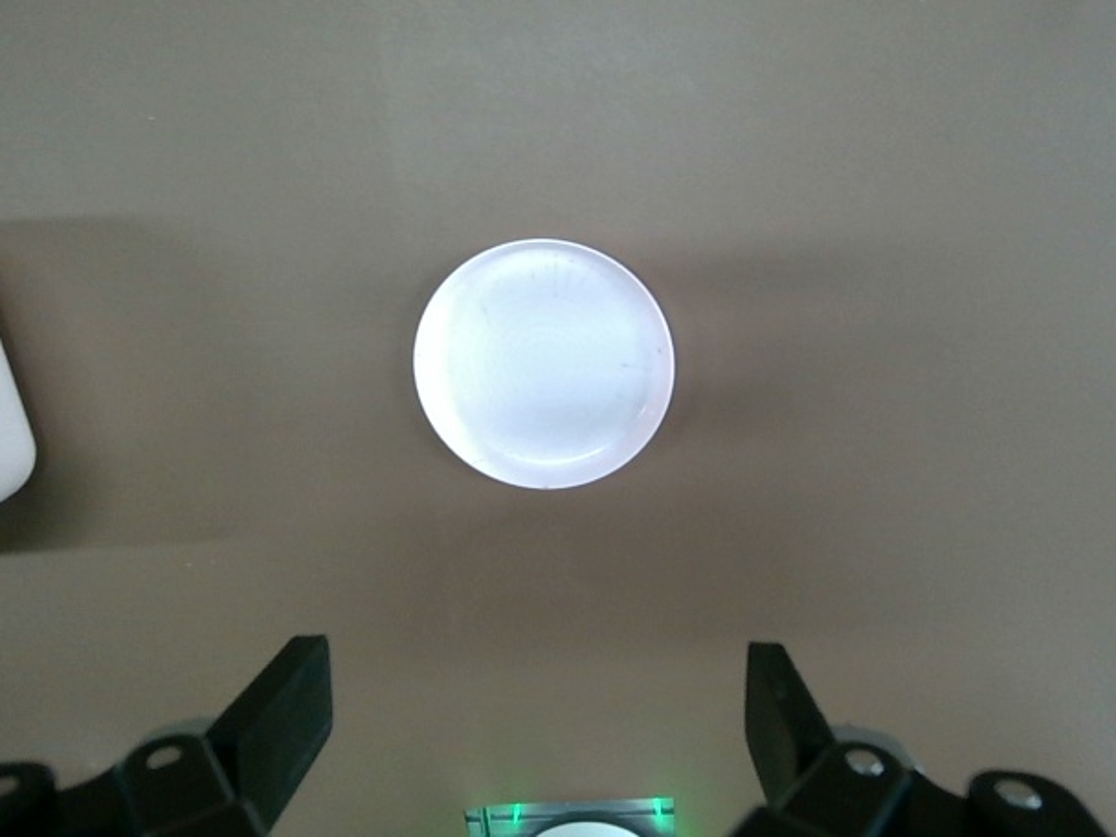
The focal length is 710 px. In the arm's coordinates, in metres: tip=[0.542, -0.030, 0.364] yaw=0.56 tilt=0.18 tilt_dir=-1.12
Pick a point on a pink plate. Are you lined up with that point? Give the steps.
Pink plate: at (546, 366)
Where the gripper would land: (581, 333)
Error right in the picture ~ -0.026 m
Error up in the picture ~ -0.025 m
Picture right, in the arm's axes = (cos(yaw), sin(yaw)) = (cos(0.56), sin(0.56)) = (0.847, 0.531)
Picture up, in the arm's axes = (-sin(yaw), cos(yaw)) = (-0.531, 0.847)
Move = error right * picture right + error up * picture up = -0.026 * (0.847, 0.531) + (-0.025) * (-0.531, 0.847) = (-0.009, -0.035) m
Goal = tip + move = (0.542, -0.030) + (-0.009, -0.035) = (0.533, -0.065) m
Length of the move = sqrt((-0.009)**2 + (-0.035)**2) = 0.036 m
Lined up (within 0.02 m)? 0.036 >= 0.02, so no
